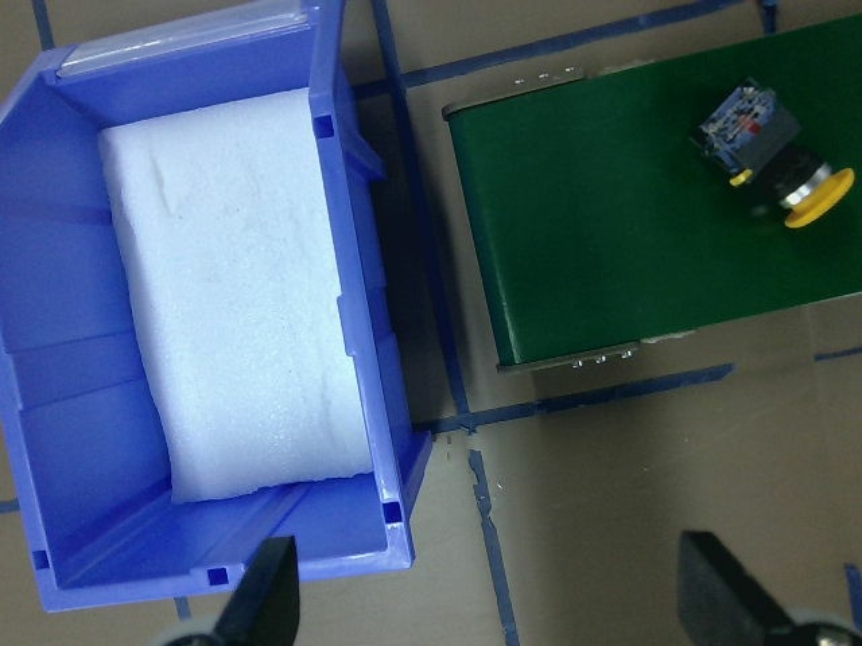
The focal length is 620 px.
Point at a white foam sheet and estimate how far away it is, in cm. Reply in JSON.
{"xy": [217, 187], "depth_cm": 41.0}
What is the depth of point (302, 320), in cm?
41.2
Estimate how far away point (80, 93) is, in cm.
38.6
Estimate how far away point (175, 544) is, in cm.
36.2
